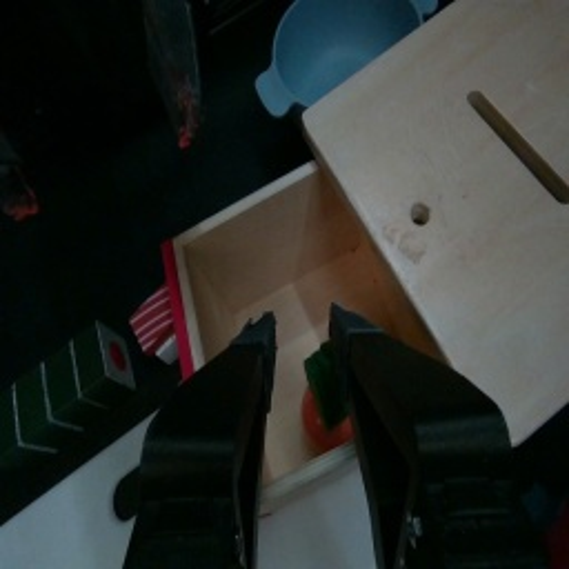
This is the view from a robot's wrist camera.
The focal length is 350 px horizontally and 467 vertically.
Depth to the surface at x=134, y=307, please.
roughly 295 millimetres

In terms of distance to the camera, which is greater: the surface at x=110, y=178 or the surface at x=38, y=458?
the surface at x=110, y=178

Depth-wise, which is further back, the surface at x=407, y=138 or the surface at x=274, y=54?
the surface at x=274, y=54

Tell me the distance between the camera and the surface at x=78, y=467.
roughly 256 millimetres

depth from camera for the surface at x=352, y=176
roughly 166 millimetres

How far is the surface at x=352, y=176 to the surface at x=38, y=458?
roughly 268 millimetres

